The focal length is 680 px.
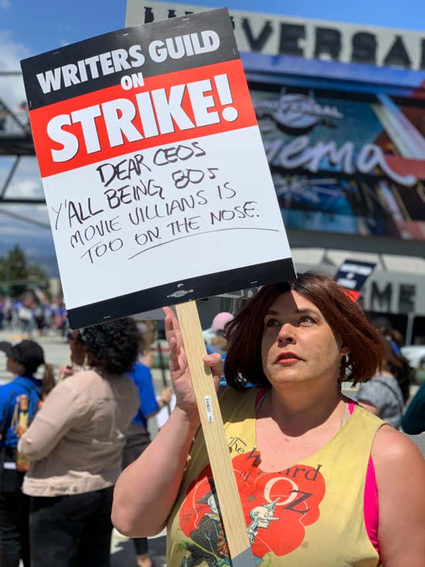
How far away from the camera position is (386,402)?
452 cm

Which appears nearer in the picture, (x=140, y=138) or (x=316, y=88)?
(x=140, y=138)

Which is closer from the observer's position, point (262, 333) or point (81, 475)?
point (262, 333)

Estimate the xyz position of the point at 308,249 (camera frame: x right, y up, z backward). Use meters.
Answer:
(4.23, 1.50, -30.19)

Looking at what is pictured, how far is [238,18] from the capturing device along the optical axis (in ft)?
89.2

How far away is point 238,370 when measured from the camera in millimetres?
2068

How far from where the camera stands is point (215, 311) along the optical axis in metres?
2.18

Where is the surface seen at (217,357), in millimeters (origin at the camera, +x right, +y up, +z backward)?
(14, -191, -1759)

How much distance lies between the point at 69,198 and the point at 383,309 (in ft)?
84.9

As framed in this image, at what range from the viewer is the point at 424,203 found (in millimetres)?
28656

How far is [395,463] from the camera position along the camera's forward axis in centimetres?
165

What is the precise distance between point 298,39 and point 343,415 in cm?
2877

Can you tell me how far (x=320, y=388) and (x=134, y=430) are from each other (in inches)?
120

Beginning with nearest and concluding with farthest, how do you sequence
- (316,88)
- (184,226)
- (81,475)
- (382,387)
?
1. (184,226)
2. (81,475)
3. (382,387)
4. (316,88)

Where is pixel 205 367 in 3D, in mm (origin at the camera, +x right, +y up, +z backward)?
(-19, -216, -1757)

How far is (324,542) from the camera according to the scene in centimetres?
160

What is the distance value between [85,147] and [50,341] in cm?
2732

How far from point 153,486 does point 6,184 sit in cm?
1723

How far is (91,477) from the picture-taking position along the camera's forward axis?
11.2 ft

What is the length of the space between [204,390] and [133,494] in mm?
339

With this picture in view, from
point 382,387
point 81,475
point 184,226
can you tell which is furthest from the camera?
point 382,387

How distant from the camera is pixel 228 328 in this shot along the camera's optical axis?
2.12 m

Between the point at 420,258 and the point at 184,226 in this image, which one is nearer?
the point at 184,226
